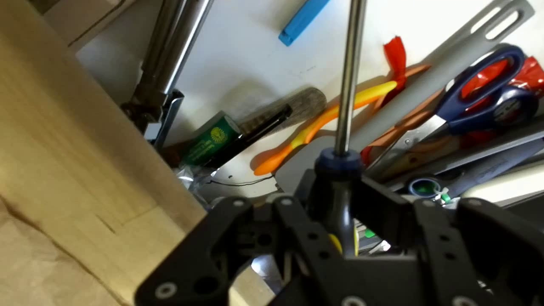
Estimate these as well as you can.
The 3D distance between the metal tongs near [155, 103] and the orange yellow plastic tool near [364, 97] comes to 189 mm.
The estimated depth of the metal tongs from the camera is 288 mm.
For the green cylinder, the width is 24 mm.
